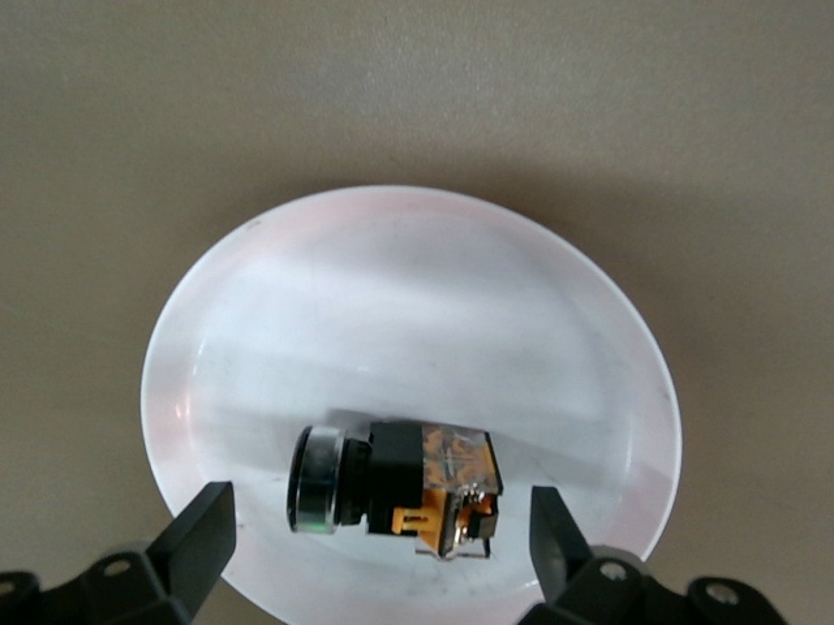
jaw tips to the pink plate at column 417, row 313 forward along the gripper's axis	0.6 inches
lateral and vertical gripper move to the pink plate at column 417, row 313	0.4 inches right, then 2.3 inches up
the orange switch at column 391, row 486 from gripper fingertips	0.4 inches
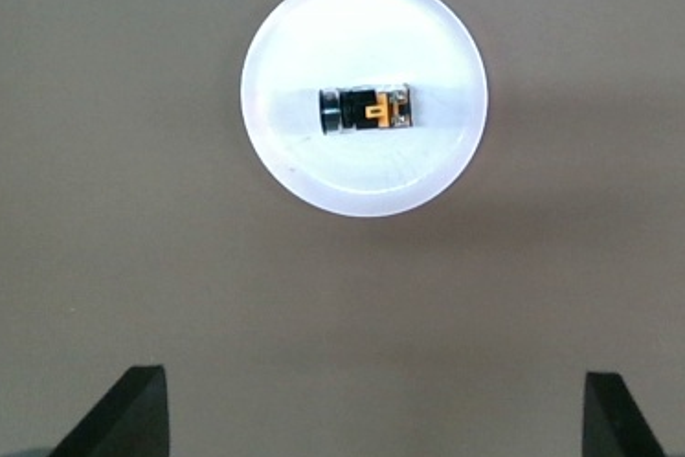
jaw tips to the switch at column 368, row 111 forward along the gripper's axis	14.0 inches
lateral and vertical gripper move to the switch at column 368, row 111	1.2 inches left, then 1.3 inches up
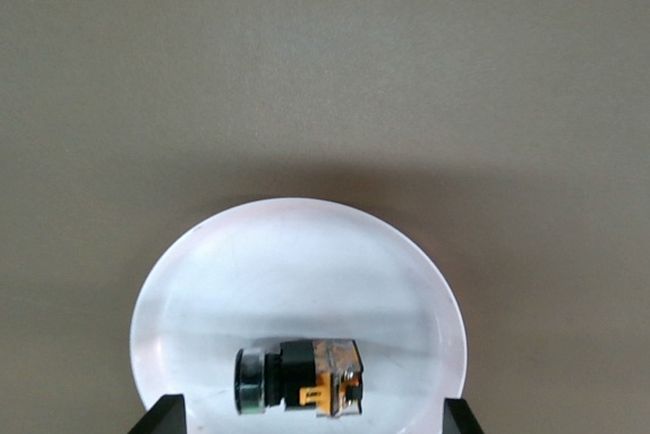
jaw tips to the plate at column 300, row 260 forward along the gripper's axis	3.3 inches
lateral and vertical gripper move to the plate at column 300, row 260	0.6 inches left, then 1.7 inches up
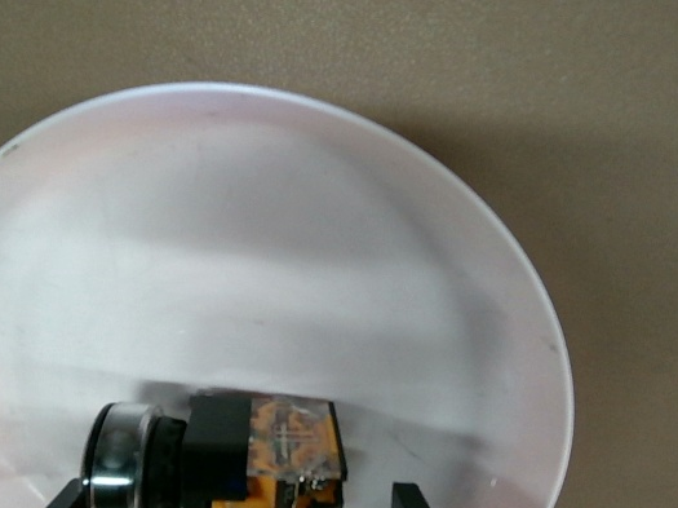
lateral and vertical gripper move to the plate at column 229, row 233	0.1 inches left, then 3.3 inches up
